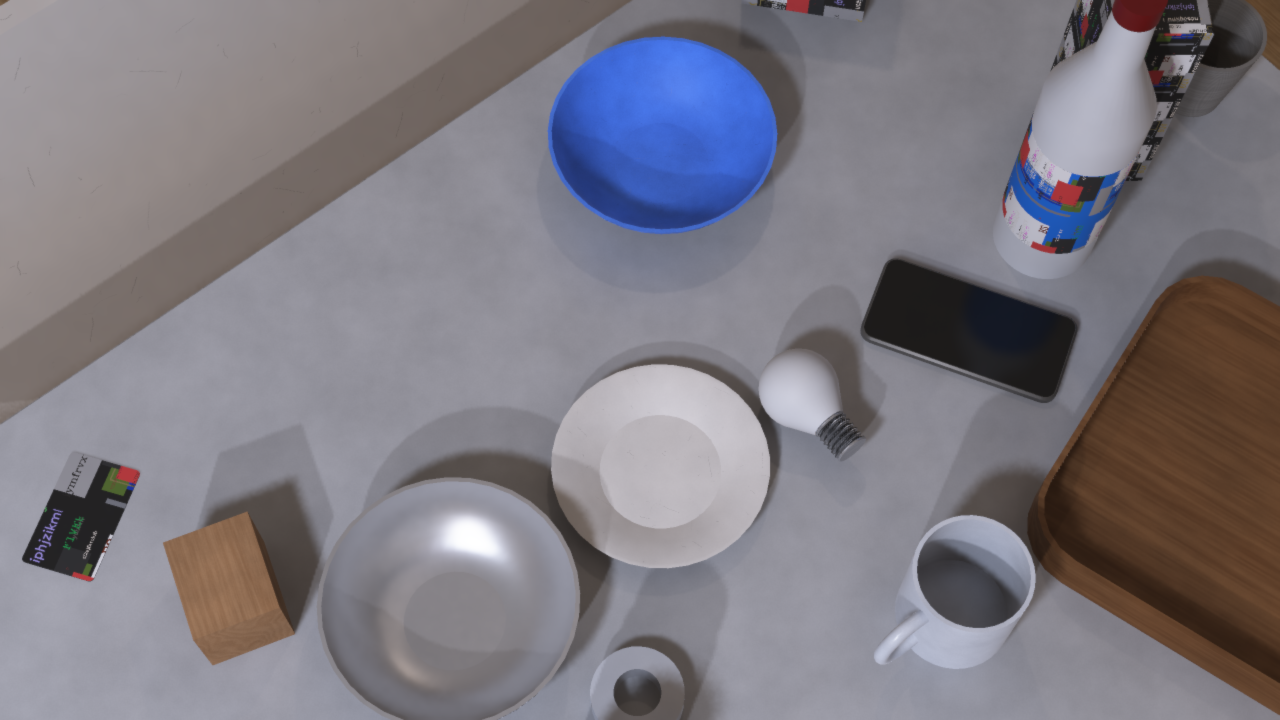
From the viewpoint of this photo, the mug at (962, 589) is 1.26 m away.
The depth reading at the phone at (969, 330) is 1.34 m.
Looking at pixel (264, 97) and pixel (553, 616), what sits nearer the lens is pixel (553, 616).
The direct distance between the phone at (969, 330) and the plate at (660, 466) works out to 0.25 m.
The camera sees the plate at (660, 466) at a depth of 1.30 m.
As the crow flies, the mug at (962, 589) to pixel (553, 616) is 0.28 m.
